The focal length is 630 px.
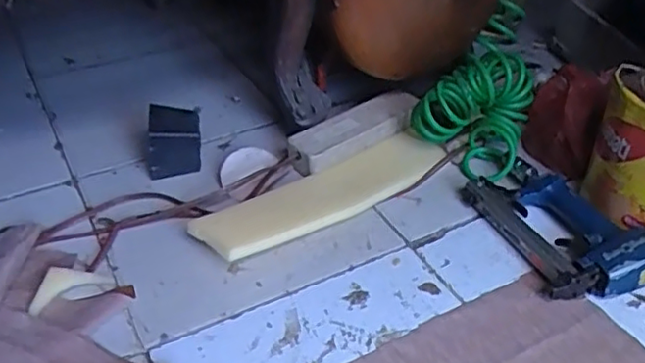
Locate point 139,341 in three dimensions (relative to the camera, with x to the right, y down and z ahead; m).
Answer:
(-0.172, 0.151, 0.588)

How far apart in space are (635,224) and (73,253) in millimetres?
605

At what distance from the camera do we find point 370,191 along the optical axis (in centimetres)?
73.3

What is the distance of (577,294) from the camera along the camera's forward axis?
0.616 m

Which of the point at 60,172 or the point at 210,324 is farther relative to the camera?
the point at 60,172

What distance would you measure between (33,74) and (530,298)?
79.8 cm

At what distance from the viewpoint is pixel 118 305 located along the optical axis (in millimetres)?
617

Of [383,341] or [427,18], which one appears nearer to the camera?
[383,341]

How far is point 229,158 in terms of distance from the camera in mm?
787

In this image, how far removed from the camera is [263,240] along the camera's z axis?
66.3cm

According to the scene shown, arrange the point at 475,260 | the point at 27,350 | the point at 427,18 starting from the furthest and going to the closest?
the point at 427,18 → the point at 475,260 → the point at 27,350

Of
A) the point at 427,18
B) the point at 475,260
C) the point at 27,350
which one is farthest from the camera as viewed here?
the point at 427,18

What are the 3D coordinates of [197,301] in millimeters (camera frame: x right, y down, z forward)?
(-125, 120, 626)

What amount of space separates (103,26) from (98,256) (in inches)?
15.26

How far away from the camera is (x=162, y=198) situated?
739 millimetres

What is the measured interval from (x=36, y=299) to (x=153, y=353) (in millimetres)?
127

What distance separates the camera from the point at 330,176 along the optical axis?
0.743 m

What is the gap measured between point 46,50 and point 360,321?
64.8 cm

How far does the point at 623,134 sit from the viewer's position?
2.134ft

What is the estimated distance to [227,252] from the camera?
630 millimetres

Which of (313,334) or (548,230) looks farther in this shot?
(548,230)

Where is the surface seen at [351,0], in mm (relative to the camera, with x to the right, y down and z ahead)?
(32, -202, 706)

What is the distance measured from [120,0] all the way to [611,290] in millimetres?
713
